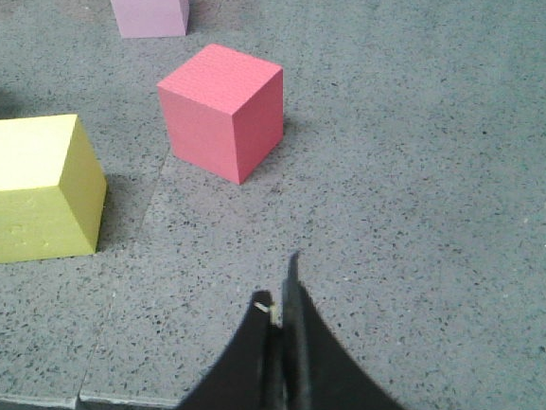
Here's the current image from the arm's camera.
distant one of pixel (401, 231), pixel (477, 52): pixel (477, 52)
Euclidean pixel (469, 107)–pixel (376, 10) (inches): 6.9
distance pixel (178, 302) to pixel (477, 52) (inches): 13.9
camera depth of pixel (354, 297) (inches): 10.4
